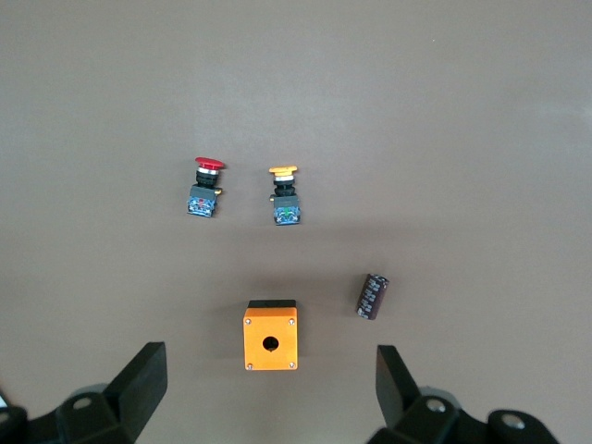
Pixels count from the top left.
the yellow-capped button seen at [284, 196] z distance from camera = 495 millimeters
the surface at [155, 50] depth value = 481 millimeters
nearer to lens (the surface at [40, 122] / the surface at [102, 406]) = the surface at [102, 406]
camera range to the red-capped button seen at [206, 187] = 493 millimeters
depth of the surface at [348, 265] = 535 millimeters
